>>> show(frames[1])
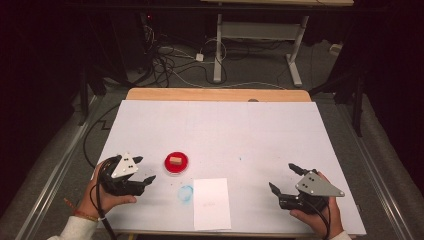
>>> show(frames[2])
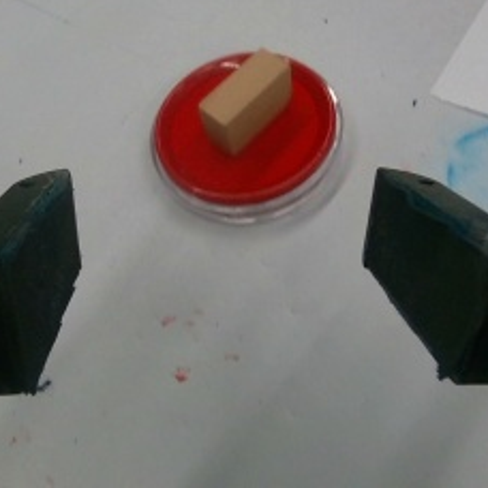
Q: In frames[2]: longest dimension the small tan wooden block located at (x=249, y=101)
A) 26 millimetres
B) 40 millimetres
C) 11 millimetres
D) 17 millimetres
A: B)
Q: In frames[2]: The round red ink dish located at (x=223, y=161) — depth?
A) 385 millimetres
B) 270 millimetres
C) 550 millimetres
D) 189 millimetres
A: D)
